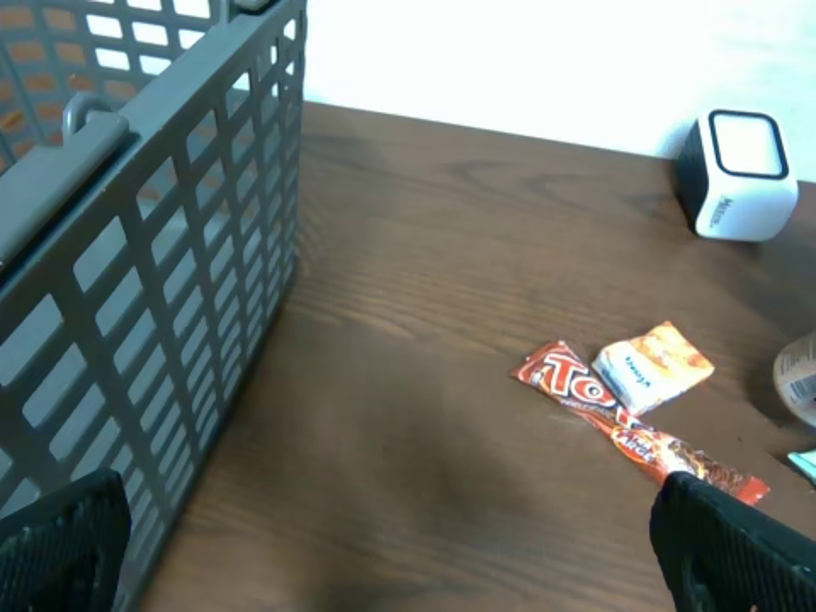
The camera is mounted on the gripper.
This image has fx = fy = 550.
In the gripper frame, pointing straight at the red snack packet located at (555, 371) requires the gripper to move down.
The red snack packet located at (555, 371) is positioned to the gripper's right.
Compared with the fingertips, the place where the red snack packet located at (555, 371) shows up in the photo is higher.
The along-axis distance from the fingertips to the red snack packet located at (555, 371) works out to 0.279 meters.
